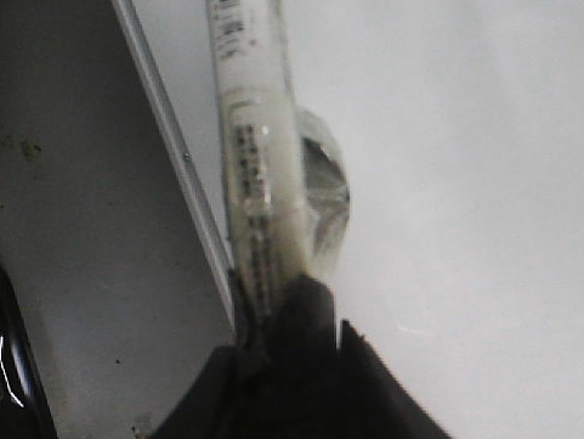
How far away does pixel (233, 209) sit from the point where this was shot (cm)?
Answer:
11.4 centimetres.
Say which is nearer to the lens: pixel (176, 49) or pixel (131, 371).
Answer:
Pixel (176, 49).
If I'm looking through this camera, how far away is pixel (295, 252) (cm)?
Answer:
11.1 centimetres.
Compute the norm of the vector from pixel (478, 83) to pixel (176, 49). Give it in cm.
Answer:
20.6 centimetres.
